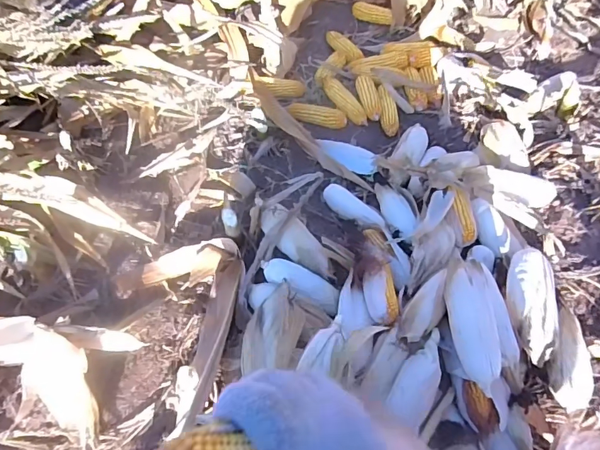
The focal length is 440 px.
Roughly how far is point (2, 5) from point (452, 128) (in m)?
1.008

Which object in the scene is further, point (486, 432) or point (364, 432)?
point (486, 432)

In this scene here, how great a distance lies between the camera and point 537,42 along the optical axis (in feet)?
4.508

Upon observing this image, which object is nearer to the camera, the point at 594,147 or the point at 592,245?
the point at 592,245

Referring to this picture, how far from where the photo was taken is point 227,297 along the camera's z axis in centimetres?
83.5

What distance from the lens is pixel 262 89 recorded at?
4.052ft

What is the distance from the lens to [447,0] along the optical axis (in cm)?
153.2

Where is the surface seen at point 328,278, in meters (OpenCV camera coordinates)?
(0.058, 0.108, 0.891)

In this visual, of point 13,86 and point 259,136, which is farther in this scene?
point 259,136

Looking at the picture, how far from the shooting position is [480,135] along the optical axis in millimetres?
1147

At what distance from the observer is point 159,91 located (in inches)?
49.52

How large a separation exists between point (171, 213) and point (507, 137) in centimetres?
83.9

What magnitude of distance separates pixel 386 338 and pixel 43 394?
1.992 ft

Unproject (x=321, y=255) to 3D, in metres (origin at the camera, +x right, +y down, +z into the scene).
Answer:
(0.042, 0.061, 0.886)

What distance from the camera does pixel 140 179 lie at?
43.13 inches

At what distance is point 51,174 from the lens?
105.3cm

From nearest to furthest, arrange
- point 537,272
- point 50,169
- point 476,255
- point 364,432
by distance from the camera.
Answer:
1. point 364,432
2. point 537,272
3. point 476,255
4. point 50,169

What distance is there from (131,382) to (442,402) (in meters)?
0.562

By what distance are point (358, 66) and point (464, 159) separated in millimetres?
493

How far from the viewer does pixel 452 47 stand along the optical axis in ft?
4.526

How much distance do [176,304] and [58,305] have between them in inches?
9.18

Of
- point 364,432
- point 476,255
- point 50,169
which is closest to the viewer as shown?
point 364,432

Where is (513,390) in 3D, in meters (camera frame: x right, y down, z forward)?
(0.348, 0.270, 0.719)
